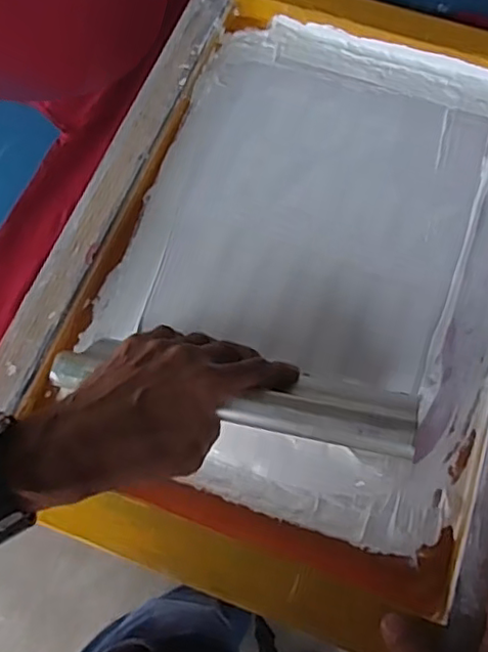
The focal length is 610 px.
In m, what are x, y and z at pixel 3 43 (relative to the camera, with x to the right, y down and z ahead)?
(-0.292, -0.343, 0.735)

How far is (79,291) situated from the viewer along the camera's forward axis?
579 mm

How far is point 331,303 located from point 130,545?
0.886 feet

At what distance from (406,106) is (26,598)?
1.301 m

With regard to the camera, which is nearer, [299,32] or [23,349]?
[23,349]

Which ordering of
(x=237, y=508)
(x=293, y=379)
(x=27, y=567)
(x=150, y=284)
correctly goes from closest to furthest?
1. (x=293, y=379)
2. (x=237, y=508)
3. (x=150, y=284)
4. (x=27, y=567)

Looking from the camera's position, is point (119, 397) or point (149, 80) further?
point (149, 80)

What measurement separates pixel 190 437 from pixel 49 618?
1199 millimetres

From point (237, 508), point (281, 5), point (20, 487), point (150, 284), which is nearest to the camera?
point (20, 487)

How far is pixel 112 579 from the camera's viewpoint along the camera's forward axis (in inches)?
54.80

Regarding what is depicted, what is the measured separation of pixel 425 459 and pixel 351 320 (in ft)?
0.456

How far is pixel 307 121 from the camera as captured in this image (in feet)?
2.111

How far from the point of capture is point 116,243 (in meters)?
0.605

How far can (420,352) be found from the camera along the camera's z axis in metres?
0.560

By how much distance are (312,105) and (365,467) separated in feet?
1.248

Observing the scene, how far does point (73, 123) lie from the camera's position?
25.16 inches

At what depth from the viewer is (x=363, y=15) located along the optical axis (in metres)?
0.648

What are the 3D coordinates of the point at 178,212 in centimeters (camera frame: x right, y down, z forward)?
(-6.6, -11.6, 62.2)

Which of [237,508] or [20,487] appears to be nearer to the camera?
[20,487]

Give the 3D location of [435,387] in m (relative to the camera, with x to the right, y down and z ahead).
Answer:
(0.171, 0.054, 0.545)

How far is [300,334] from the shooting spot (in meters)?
0.578

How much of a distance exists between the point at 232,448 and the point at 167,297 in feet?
0.515

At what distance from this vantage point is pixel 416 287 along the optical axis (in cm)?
58.4
